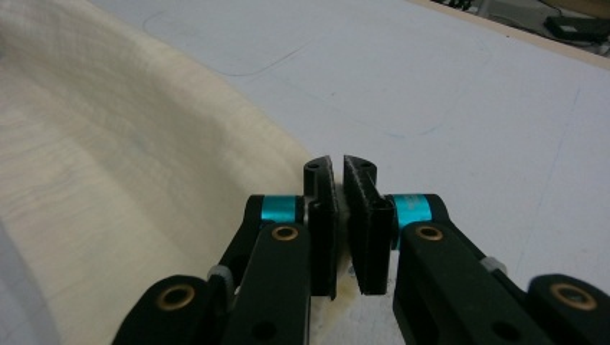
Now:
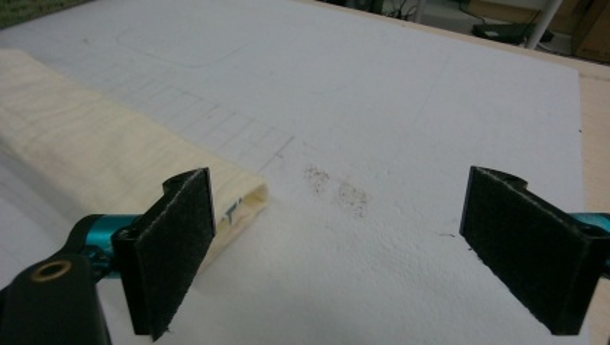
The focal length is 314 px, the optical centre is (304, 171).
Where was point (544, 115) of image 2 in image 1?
out of view
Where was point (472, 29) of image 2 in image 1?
[545, 21]
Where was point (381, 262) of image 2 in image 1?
out of view
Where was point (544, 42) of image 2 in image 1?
out of view
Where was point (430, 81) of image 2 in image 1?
[556, 131]
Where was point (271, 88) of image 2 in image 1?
[333, 120]
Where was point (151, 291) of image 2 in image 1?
on the gripper
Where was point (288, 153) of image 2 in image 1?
hidden
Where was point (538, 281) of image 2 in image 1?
on the gripper
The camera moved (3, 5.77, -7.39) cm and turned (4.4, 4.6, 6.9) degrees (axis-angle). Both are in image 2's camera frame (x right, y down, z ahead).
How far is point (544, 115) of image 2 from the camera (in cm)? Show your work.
Match in image 1: out of view, so can't triangulate
Estimated depth: about 26.9 cm
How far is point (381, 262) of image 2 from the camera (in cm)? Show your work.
Match in image 1: out of view, so can't triangulate
Estimated depth: about 17.1 cm
